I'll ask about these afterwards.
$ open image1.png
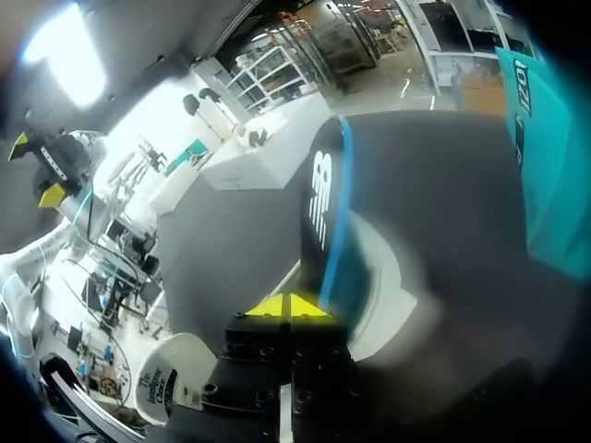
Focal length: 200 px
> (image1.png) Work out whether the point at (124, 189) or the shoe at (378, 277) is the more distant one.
the point at (124, 189)
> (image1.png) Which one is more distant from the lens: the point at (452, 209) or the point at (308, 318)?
the point at (452, 209)
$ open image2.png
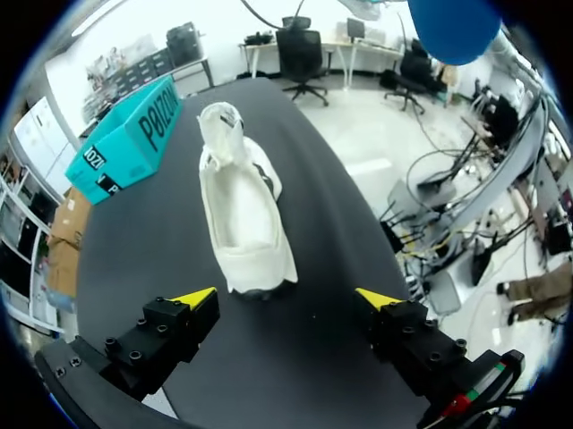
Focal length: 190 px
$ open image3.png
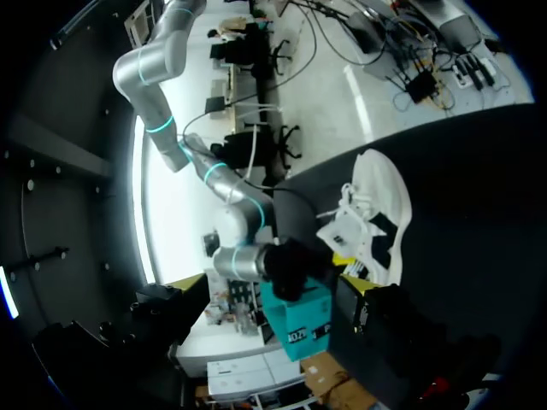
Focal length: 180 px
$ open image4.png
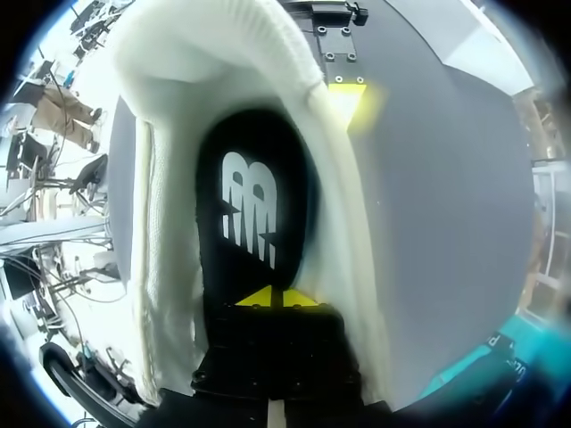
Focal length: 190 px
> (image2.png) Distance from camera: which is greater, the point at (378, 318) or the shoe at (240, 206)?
the shoe at (240, 206)
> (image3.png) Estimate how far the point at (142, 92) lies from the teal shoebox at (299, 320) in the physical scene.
76.7 cm
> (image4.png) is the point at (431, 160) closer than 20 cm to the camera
yes
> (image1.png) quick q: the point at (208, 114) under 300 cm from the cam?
no
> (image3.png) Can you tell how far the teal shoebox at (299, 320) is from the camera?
47.4 cm
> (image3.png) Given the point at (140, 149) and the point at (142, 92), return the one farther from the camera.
the point at (140, 149)
